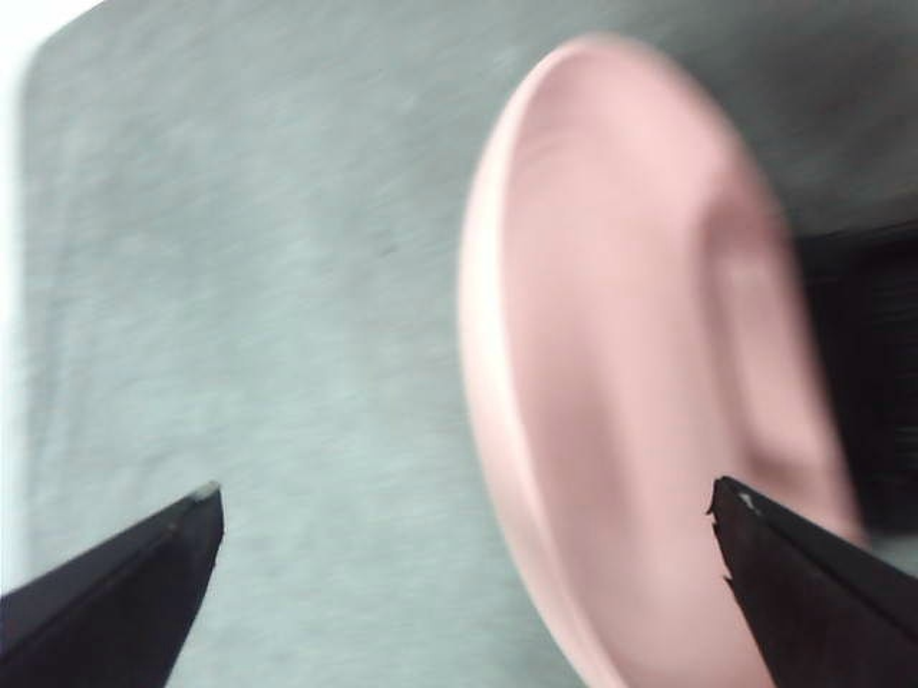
Query: What's the horizontal offset of the pink plate at 631,402 from the tool tip in this view?
Result: 2.1 inches right
Query: Along the gripper's axis, how far is the pink plate at 631,402 ahead of the jaws?
Result: 3.7 inches
